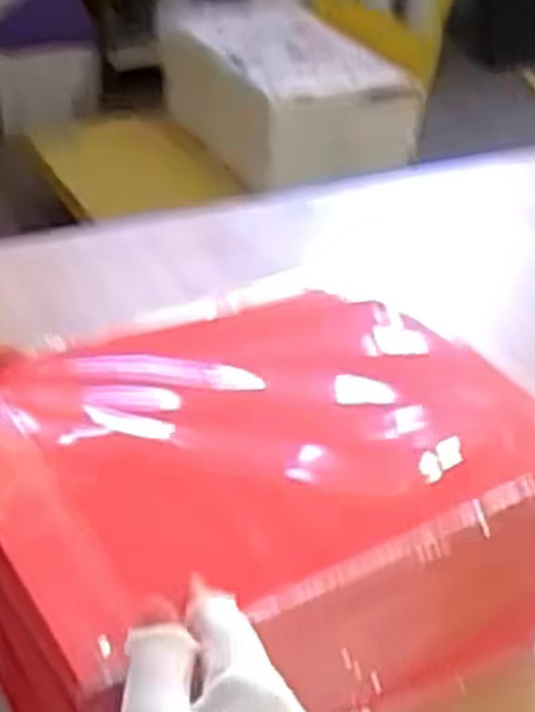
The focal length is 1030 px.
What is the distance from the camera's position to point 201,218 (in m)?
1.025

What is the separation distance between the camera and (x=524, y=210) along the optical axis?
1119mm

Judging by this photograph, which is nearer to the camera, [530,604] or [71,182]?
[530,604]

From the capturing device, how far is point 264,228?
40.89 inches

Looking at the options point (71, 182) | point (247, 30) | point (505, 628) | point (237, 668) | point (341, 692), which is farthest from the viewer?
point (71, 182)

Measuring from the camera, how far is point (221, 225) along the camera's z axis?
3.394ft

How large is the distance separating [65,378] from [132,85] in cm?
244.1

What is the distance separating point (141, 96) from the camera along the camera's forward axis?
286.7 cm

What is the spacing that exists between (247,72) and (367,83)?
0.271 m

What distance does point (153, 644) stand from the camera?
0.394 m

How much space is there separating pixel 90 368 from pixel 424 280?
0.545 meters

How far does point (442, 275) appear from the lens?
1.040 meters

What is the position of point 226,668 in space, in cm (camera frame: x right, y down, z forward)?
(-1.5, 11.8, 38.4)

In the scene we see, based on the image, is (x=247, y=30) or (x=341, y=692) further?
(x=247, y=30)

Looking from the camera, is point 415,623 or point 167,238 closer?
point 415,623

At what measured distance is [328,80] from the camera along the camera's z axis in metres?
2.290

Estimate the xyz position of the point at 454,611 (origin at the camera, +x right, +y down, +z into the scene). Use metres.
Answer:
(0.099, 0.135, 0.536)

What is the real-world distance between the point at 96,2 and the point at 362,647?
8.282 ft

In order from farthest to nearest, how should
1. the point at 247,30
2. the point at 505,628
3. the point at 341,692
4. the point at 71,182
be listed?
the point at 71,182 → the point at 247,30 → the point at 505,628 → the point at 341,692

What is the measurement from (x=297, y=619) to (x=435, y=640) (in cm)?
11.8

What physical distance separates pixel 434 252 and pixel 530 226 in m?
0.114

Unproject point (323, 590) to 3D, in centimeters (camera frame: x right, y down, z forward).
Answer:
(2.5, 10.6, 46.0)

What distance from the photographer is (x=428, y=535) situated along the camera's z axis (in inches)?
18.86
